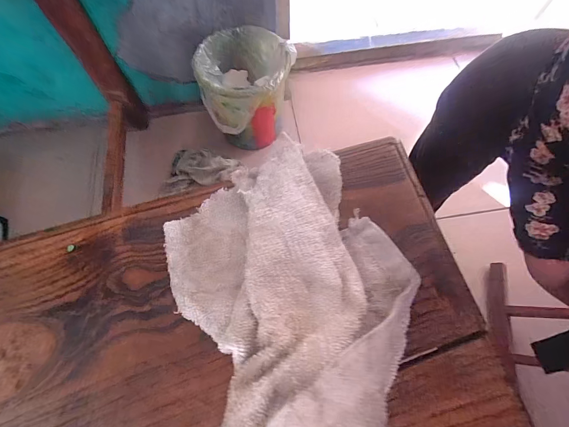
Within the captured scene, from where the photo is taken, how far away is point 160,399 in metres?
0.195

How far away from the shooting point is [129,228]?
24.2cm

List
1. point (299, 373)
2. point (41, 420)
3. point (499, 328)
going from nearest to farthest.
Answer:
point (299, 373) → point (41, 420) → point (499, 328)

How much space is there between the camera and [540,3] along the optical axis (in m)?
0.960

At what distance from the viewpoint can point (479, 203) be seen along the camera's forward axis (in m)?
0.826

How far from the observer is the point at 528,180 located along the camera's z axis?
0.330 m

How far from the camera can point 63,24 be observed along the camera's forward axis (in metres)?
0.645

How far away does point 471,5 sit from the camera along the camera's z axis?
1165 millimetres

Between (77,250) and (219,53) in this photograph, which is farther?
(219,53)

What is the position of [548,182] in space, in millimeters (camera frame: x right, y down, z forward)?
(290, -34, 320)

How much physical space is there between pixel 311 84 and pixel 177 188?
650mm

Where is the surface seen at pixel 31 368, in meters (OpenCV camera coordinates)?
(-0.177, 0.109, 0.204)

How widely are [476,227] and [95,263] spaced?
890 millimetres

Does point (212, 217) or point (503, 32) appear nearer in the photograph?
point (212, 217)

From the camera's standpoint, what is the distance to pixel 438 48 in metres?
1.090

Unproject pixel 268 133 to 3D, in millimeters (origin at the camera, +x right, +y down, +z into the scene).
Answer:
(-45, -227, 825)

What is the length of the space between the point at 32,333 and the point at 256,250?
0.177 m

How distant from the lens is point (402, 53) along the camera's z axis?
1086 mm

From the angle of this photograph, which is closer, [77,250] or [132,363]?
[132,363]

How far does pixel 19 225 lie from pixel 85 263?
0.941m

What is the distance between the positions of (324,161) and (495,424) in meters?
0.219

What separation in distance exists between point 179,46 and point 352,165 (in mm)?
777

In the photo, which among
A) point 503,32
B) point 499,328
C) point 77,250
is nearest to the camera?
point 77,250
